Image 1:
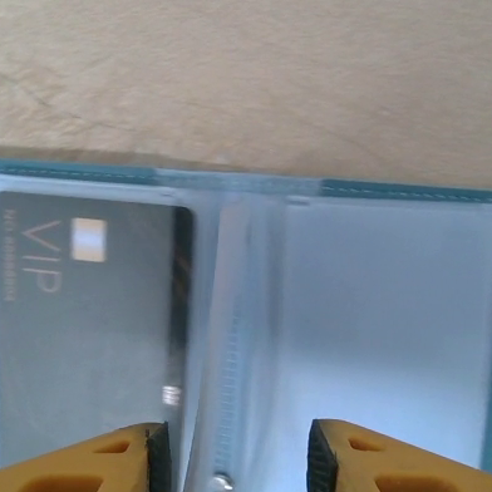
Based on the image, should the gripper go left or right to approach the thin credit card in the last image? left
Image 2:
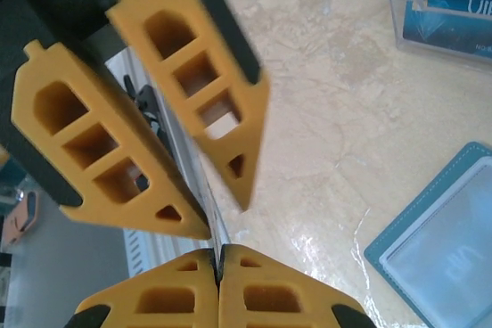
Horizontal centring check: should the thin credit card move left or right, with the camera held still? left
